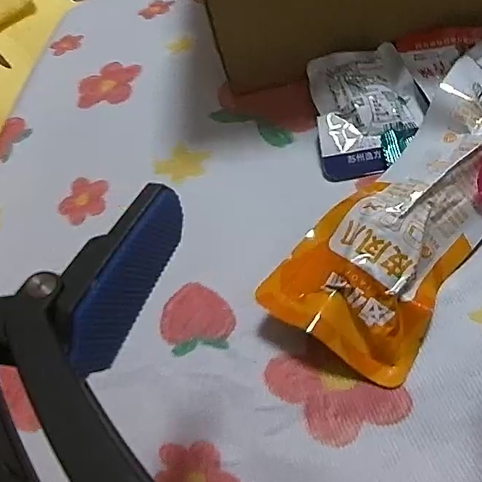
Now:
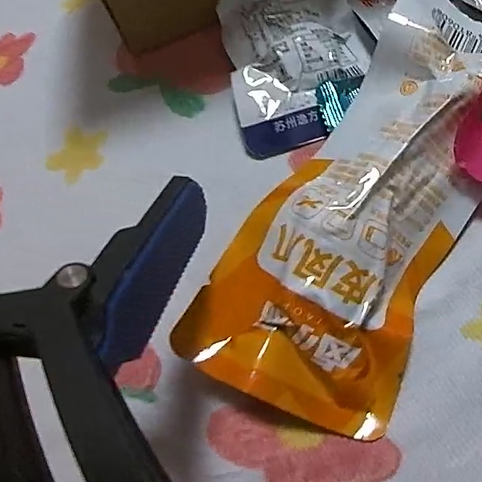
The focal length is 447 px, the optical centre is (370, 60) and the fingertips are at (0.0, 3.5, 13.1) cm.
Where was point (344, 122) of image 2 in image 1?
[400, 159]
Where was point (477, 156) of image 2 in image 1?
out of view
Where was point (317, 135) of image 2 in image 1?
[379, 168]
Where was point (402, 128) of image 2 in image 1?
[442, 164]
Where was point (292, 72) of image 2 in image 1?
[364, 121]
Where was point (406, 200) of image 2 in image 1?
[439, 214]
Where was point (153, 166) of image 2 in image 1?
[245, 179]
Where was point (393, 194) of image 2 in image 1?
[430, 208]
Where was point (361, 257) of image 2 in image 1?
[404, 245]
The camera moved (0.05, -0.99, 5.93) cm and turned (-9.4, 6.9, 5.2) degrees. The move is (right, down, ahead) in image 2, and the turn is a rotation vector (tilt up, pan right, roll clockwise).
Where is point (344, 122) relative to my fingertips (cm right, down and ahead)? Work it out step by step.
In image 1: (400, 159)
Lens distortion: small
Without the rotation = (400, 159) rotated by (9.4, -6.9, -5.2) degrees = (351, 83)
Shift in y = 83 - 122 = -39 px
Pixels from centre = 83 - 60 = 23 px
Depth = (focal length * move down - pixels from centre * move ahead) / shift = (447 * (-0.99) - 23 * 5.93) / (-39) = (-442.53 - 136.39) / (-39) = -578.92 / (-39) = 14.8 cm
Right of the camera = (x - centre x) * depth / focal length = (344 - 370) * 14.8 / 447 = -0.9 cm
Down from the camera = (y - centre y) * depth / focal length = (122 - 60) * 14.8 / 447 = 2.1 cm
From the fingertips = (right, down, depth) - fingertips = (-0.9, 2.1, 14.8) - (0.0, 3.5, 13.1) = (-0.9, -1.4, 1.7) cm
Would closing now pinch that exact spot? no
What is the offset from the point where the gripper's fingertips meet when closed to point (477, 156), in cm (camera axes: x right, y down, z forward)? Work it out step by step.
In image 1: out of view, so can't triangulate
Depth by eye: about 14.0 cm
Right of the camera: about 3.5 cm
Down from the camera: about 3.1 cm
From the fingertips = (right, down, depth) - fingertips = (3.5, 3.1, 14.0) - (0.0, 3.5, 13.1) = (3.5, -0.4, 0.9) cm
Would closing now pinch that exact spot? maybe
